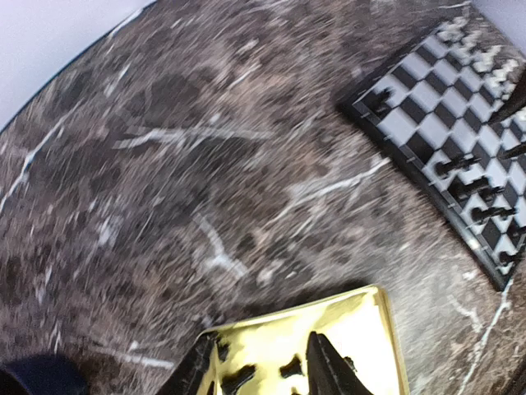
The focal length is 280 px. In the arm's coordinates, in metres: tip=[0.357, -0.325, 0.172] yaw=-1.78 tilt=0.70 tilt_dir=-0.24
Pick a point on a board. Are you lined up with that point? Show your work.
Board: at (426, 106)
Going straight down, the gripper lands at: (258, 308)
Gap right in the picture ≈ 0.190 m
Gap up in the picture ≈ 0.195 m
Picture right, in the arm's axes = (cos(yaw), sin(yaw)) = (cos(-1.78), sin(-1.78)) = (-0.208, -0.978)
Picture up, in the arm's axes = (-sin(yaw), cos(yaw)) = (0.978, -0.208)
Move = gap right × picture right + gap up × picture up = 0.190 × (-0.208, -0.978) + 0.195 × (0.978, -0.208) = (0.151, -0.226) m
Goal = tip + move = (0.357, -0.325) + (0.151, -0.226) = (0.508, -0.551) m
Length of the move = √(0.151² + (-0.226)²) = 0.272 m
Lined up (within 0.02 m)? 0.272 ≥ 0.02, so no
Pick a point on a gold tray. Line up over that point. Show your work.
Gold tray: at (355, 320)
Going straight down, the gripper lands at: (258, 308)
Gap right in the picture ≈ 0.088 m
Gap up in the picture ≈ -0.016 m
Picture right, in the arm's axes = (cos(yaw), sin(yaw)) = (cos(-1.78), sin(-1.78)) = (-0.208, -0.978)
Picture up, in the arm's axes = (-sin(yaw), cos(yaw)) = (0.978, -0.208)
Move = gap right × picture right + gap up × picture up = 0.088 × (-0.208, -0.978) + (-0.016) × (0.978, -0.208) = (-0.034, -0.083) m
Goal = tip + move = (0.357, -0.325) + (-0.034, -0.083) = (0.323, -0.408) m
Length of the move = √((-0.034)² + (-0.083)²) = 0.090 m
Lined up already (within 0.02 m)? 0.090 ≥ 0.02, so no
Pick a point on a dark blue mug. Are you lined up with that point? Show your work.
Dark blue mug: at (39, 374)
Going straight down, the gripper lands at: (258, 308)
Gap right in the picture ≈ -0.196 m
Gap up in the picture ≈ -0.074 m
Picture right, in the arm's axes = (cos(yaw), sin(yaw)) = (cos(-1.78), sin(-1.78)) = (-0.208, -0.978)
Picture up, in the arm's axes = (-sin(yaw), cos(yaw)) = (0.978, -0.208)
Move = gap right × picture right + gap up × picture up = -0.196 × (-0.208, -0.978) + (-0.074) × (0.978, -0.208) = (-0.032, 0.207) m
Goal = tip + move = (0.357, -0.325) + (-0.032, 0.207) = (0.325, -0.118) m
Length of the move = √((-0.032)² + 0.207²) = 0.209 m
Lined up (within 0.02 m)? 0.209 ≥ 0.02, so no
